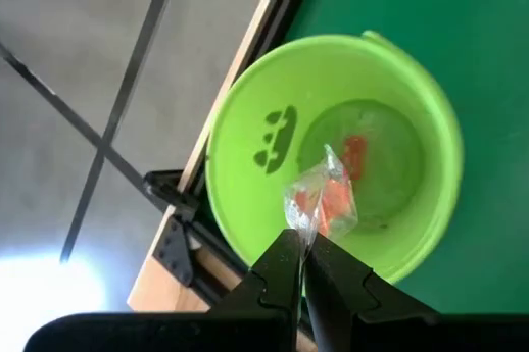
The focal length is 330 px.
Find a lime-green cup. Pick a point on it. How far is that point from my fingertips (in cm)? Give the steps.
Where the fingertips would meet: at (302, 244), depth ≈ 11.0 cm
Lime-green cup: at (333, 88), depth ≈ 25.1 cm
Ahead = object depth - fingertip depth = 25.1 - 11.0 = 14.1 cm
Right of the fingertips ≈ 3.7 cm
Down from the fingertips ≈ -9.4 cm
Total distance = √(ahead² + right² + down²) = √(14.1² + 3.7² + (-9.4)²) = 17.3 cm
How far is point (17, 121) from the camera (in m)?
2.030
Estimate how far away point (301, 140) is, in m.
0.294
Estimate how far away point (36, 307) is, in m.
2.212
